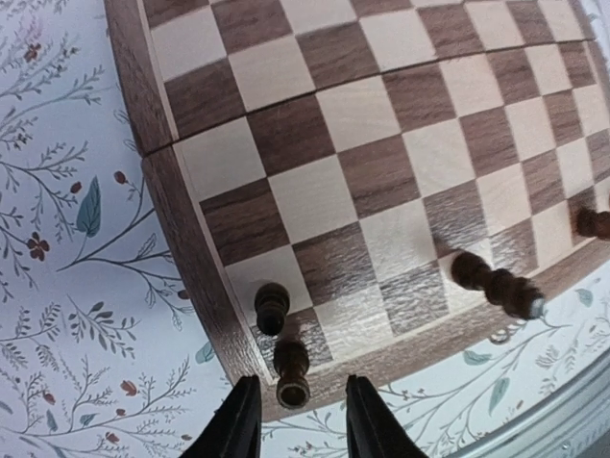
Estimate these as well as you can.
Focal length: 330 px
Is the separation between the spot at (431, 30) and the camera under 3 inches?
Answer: nope
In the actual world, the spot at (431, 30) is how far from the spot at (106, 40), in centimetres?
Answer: 17.6 centimetres
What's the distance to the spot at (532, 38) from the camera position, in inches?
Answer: 5.2 inches
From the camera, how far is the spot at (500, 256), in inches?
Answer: 5.7 inches
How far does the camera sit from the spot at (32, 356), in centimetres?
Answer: 16.3 centimetres
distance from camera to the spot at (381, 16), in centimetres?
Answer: 12.7 centimetres
